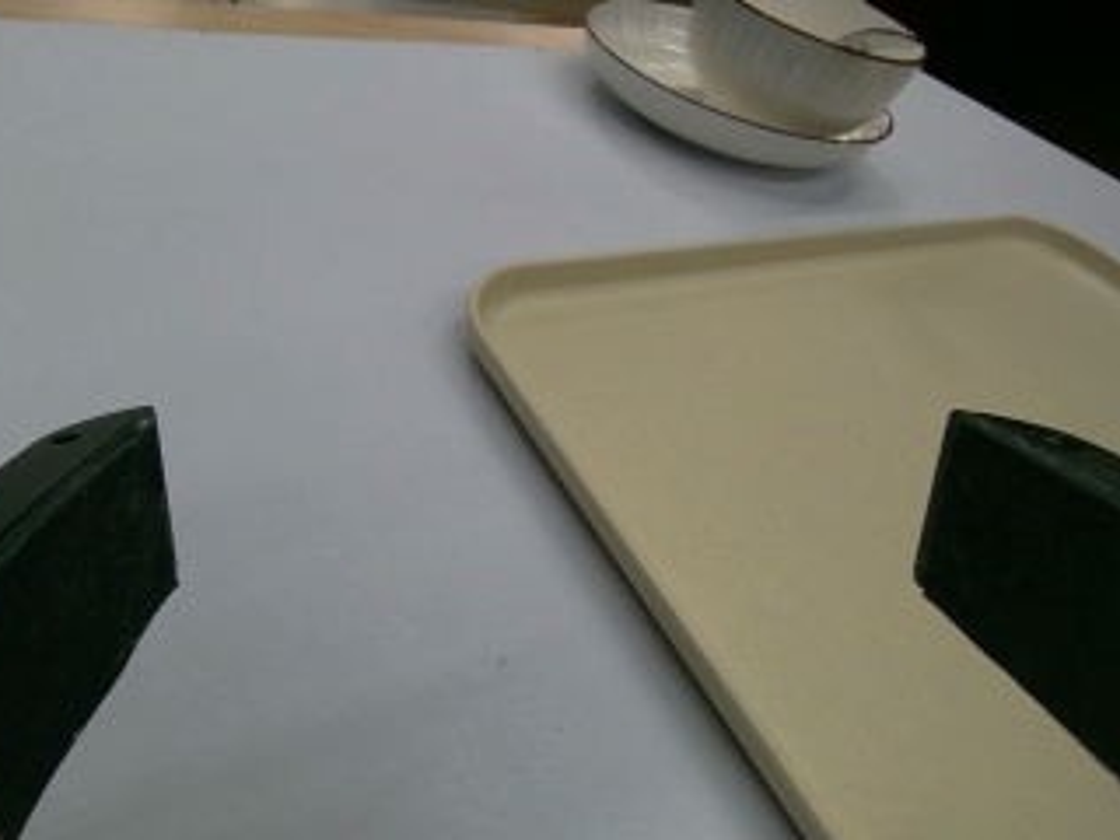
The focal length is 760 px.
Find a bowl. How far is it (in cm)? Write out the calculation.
Position in the image: (813, 61)
Edges: (694, 68), (918, 68)
Span in the image = 918 - 694 = 224 px
Real span ~ 10.2 cm
Depth = focal length * real span / span in the image = 760 * 10.2 / 224 = 34.6 cm
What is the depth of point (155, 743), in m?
0.14
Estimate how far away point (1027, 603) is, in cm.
7.9
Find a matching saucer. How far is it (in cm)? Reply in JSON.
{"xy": [708, 120], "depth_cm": 36.6}
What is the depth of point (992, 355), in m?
0.31
